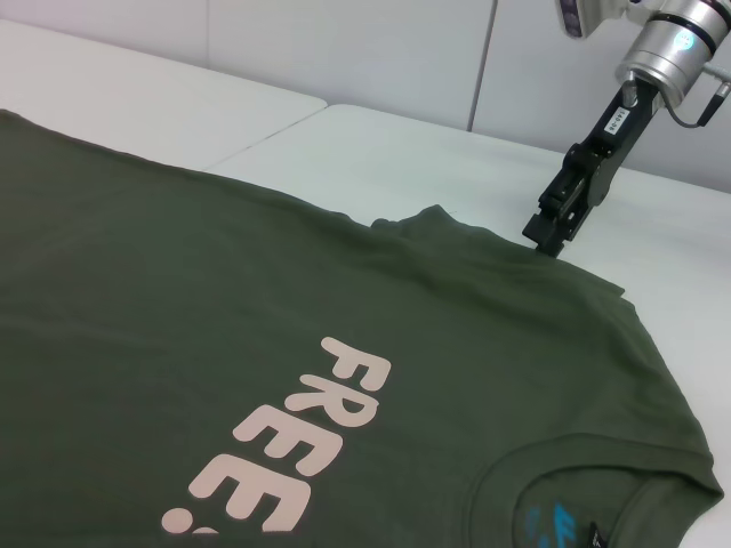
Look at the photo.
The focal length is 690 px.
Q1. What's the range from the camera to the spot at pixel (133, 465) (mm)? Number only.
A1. 336

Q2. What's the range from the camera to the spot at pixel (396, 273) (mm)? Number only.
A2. 519

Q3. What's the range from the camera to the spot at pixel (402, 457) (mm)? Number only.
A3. 361

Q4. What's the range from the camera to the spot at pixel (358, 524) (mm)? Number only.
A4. 320

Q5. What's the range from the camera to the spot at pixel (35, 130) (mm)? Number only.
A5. 684

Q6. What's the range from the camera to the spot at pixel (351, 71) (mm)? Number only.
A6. 880

